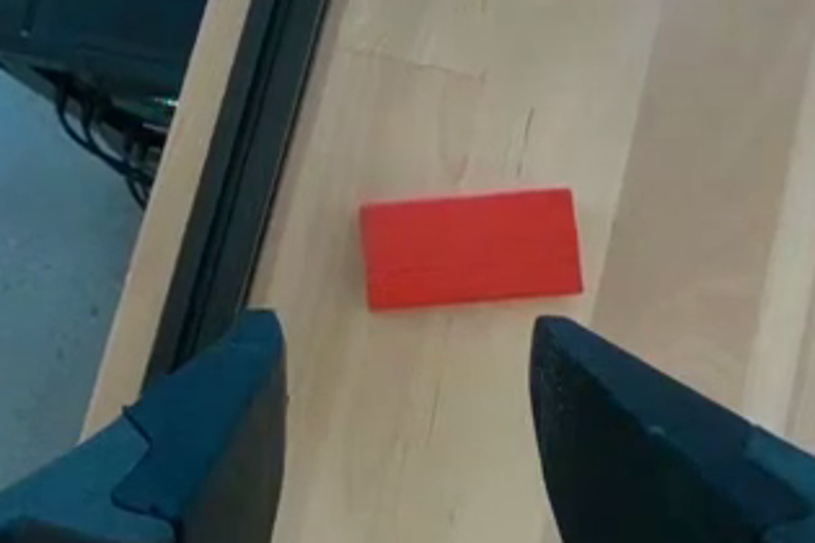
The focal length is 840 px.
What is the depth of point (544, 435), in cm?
9.7
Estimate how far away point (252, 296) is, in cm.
25.0
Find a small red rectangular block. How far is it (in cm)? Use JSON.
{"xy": [464, 249], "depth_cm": 23.7}
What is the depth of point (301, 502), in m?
0.242
